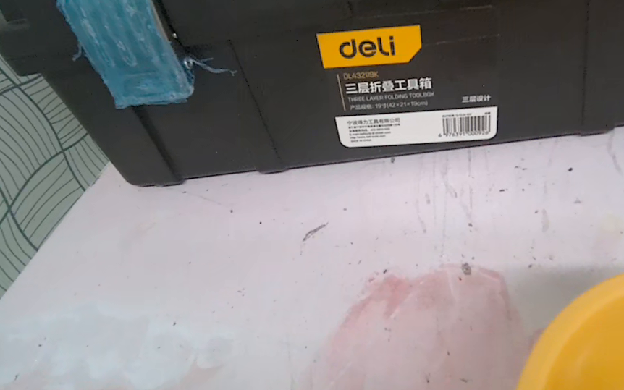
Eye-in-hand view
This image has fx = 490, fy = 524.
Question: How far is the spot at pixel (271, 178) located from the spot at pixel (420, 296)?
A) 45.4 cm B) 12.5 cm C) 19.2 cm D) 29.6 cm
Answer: B) 12.5 cm

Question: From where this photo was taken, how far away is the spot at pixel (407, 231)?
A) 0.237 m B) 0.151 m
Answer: A) 0.237 m

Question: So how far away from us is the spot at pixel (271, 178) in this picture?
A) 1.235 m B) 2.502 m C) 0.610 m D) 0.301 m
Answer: D) 0.301 m

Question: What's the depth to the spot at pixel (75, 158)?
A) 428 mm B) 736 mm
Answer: A) 428 mm

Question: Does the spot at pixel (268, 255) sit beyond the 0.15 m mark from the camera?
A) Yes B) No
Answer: A) Yes

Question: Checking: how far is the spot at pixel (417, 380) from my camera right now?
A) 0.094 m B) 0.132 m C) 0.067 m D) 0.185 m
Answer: D) 0.185 m

